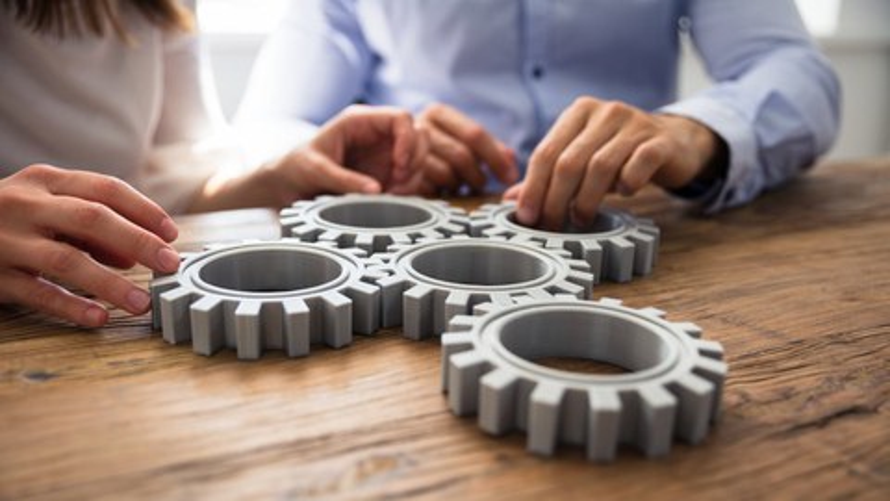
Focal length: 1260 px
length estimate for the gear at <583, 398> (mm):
125
